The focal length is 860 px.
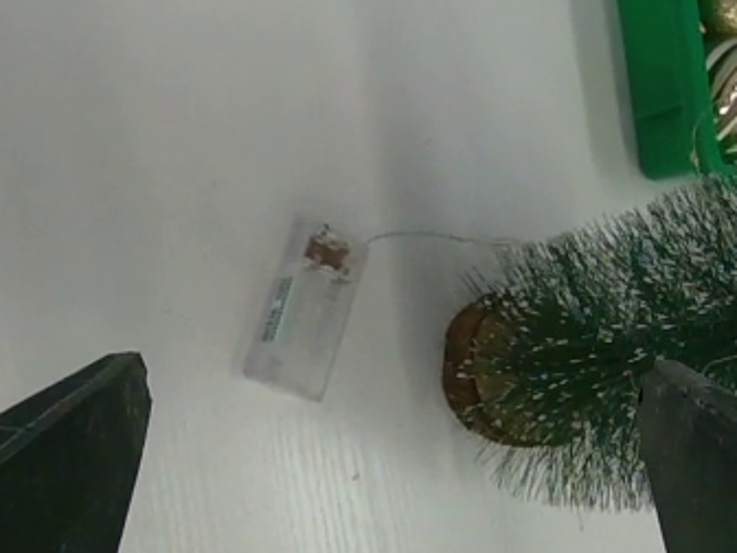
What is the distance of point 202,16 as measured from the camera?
39.4 centimetres

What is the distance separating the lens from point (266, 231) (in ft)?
1.308

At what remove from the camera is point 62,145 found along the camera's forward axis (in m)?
0.360

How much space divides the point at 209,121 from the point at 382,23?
111 millimetres

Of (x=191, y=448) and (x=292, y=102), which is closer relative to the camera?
(x=191, y=448)

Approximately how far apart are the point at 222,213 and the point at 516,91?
18.7cm

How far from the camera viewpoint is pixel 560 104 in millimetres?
490

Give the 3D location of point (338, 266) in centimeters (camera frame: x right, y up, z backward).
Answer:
(-1.4, 0.5, -40.2)

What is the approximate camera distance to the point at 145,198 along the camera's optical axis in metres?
0.374

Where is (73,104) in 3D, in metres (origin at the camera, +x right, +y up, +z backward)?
(-0.125, 0.073, -0.363)

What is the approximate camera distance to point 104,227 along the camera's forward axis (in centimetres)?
36.5

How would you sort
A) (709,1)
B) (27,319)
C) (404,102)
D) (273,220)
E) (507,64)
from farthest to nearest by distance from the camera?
(709,1) > (507,64) > (404,102) > (273,220) > (27,319)

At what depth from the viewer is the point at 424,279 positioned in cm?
43.6

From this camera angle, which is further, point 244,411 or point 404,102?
point 404,102

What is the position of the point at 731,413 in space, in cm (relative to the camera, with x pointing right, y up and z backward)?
(4.8, -1.8, -11.3)

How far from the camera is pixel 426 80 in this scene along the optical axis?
1.472ft

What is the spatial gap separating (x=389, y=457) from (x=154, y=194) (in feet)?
0.546

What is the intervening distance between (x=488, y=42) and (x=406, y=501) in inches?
9.77

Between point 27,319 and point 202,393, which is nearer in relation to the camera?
point 27,319

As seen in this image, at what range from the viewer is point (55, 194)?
0.357m

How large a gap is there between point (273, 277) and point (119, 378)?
0.261 metres

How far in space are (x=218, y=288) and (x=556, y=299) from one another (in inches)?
5.84

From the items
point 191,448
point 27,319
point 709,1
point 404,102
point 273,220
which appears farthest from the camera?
point 709,1
